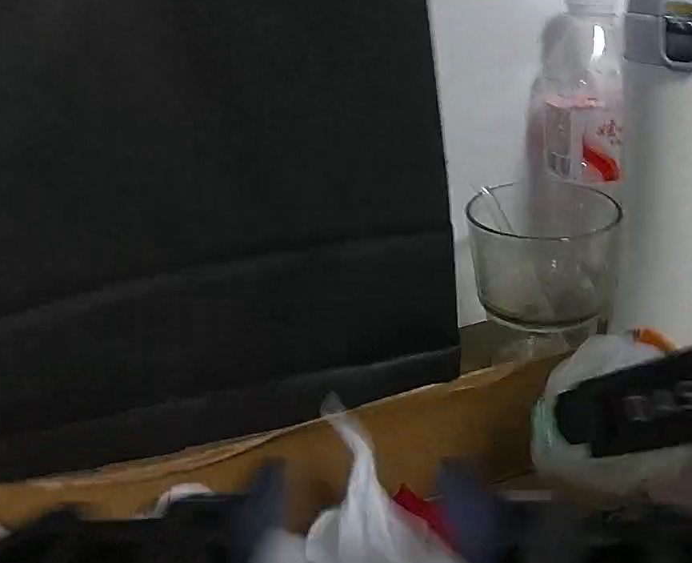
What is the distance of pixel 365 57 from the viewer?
0.222 m

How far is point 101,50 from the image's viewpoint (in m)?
0.206

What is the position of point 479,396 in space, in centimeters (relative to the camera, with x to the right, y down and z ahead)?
(5.7, 4.8, 24.7)

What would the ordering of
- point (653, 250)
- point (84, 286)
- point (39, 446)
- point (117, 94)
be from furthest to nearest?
point (653, 250)
point (39, 446)
point (84, 286)
point (117, 94)

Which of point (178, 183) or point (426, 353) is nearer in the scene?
point (178, 183)

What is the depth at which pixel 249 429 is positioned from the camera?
0.918 feet

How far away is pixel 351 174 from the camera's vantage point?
24.1cm

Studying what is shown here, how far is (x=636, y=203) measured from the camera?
0.286 m

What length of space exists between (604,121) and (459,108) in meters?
0.090

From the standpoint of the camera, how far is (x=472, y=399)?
246 mm

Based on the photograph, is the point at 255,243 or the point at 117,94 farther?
the point at 255,243

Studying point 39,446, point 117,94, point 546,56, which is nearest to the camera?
point 117,94

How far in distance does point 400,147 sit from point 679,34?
0.468 feet

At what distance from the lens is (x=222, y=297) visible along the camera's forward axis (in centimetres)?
25.5

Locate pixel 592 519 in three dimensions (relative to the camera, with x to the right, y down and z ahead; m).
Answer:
(0.040, 0.038, 0.085)

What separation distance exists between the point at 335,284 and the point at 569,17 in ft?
0.767

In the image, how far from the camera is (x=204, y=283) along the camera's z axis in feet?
0.822

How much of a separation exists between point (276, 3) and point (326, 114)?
0.160 feet

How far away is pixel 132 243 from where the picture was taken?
23.9 centimetres

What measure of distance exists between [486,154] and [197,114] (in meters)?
0.212

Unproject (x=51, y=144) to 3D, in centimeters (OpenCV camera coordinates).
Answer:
(-11.8, -5.6, 21.6)

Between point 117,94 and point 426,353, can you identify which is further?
point 426,353

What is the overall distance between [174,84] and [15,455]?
7.73 inches
